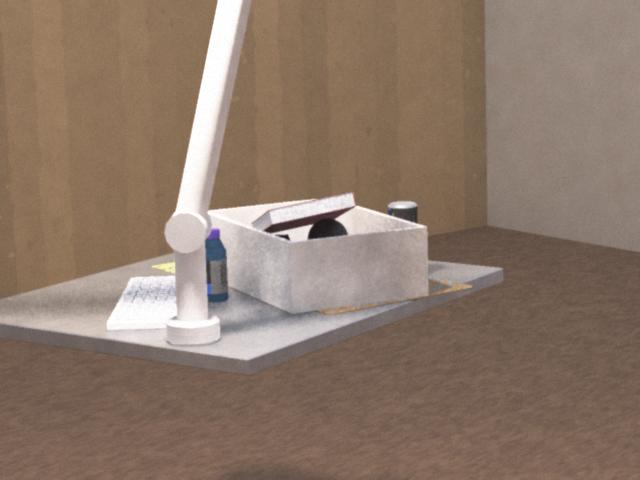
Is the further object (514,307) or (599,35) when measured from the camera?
(599,35)

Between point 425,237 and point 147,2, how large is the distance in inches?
144.11

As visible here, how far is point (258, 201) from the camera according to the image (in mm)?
7128

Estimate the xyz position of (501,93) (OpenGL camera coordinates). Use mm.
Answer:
(739, 597, -7698)

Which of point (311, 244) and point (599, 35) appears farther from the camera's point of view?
point (599, 35)

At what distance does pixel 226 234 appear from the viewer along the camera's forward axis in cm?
337.3

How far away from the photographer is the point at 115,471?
4667 millimetres

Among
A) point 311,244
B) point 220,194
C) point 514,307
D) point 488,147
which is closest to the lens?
point 311,244

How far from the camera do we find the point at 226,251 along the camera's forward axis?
327.8 centimetres

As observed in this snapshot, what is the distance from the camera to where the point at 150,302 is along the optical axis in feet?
10.518

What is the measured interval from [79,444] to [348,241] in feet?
6.325

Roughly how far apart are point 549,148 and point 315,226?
425.1 cm

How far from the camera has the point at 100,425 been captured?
5076mm

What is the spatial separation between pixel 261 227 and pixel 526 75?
14.257 ft

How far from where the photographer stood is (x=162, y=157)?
683.8cm

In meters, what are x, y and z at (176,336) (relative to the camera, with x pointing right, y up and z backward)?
(-0.225, -0.151, -2.961)

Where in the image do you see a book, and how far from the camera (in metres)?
(304, 213), 3.262 metres

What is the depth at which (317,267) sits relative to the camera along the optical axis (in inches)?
124.41
